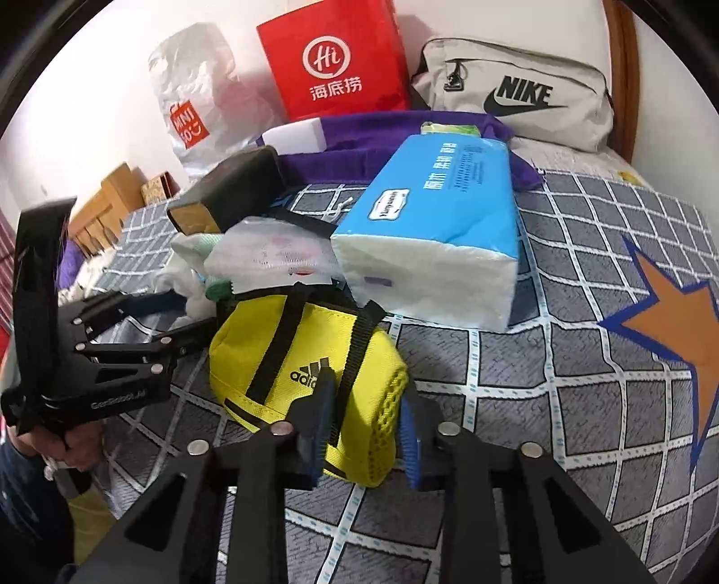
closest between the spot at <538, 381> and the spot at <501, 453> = the spot at <501, 453>
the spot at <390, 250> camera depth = 0.12 metres
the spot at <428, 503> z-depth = 0.09 metres
